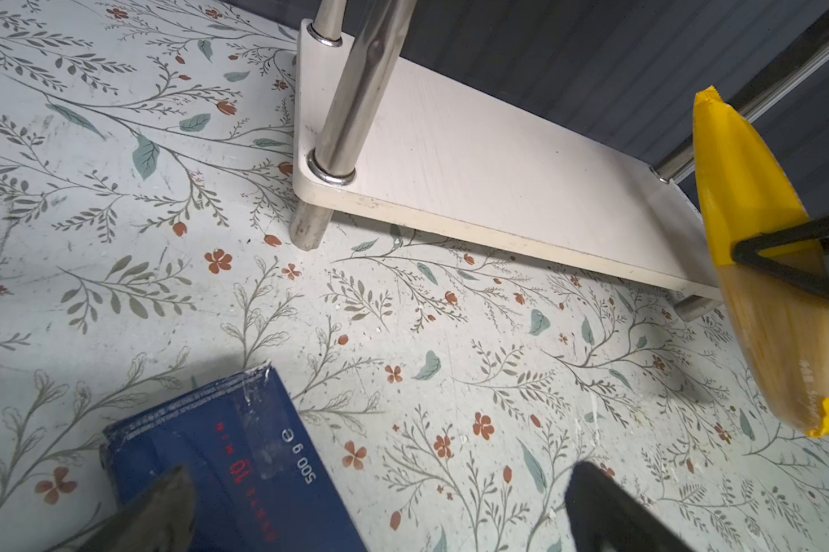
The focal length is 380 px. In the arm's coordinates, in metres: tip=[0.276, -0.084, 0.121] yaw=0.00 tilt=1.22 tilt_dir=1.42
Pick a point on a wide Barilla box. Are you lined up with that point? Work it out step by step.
Wide Barilla box: at (276, 550)
Where the gripper would land if lowered straight down: (303, 536)
Gap right in the image ~ -0.009 m
Gap up in the image ~ -0.005 m
Image right, in the arm's axes = (cos(yaw), sin(yaw)) = (cos(0.00), sin(0.00)) = (1.000, 0.000)
Image up, in the arm's axes = (-sin(yaw), cos(yaw)) = (0.000, 1.000)
Move = gap right * image right + gap up * image up = -0.009 * (1.000, 0.000) + (-0.005) * (0.000, 1.000) = (-0.009, -0.005) m
New position = tip + move = (0.276, -0.084) + (-0.009, -0.005) = (0.267, -0.089) m
Distance to move = sqrt((-0.009)**2 + (-0.005)**2) = 0.010 m
Lined up (within 0.02 m)? 0.010 < 0.02, so yes
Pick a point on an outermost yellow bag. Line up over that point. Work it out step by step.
Outermost yellow bag: at (788, 325)
Where the gripper would land if lowered straight down: (303, 536)
Gap right in the image ~ 0.337 m
Gap up in the image ~ 0.129 m
Image right, in the arm's axes = (cos(yaw), sin(yaw)) = (cos(0.00), sin(0.00)) = (1.000, 0.000)
Image up, in the arm's axes = (-sin(yaw), cos(yaw)) = (0.000, 1.000)
Move = gap right * image right + gap up * image up = 0.337 * (1.000, 0.000) + 0.129 * (0.000, 1.000) = (0.337, 0.129) m
New position = tip + move = (0.276, -0.084) + (0.337, 0.129) = (0.613, 0.045) m
Distance to move = sqrt(0.337**2 + 0.129**2) = 0.361 m
Already lined up (within 0.02 m)? 0.361 >= 0.02, so no
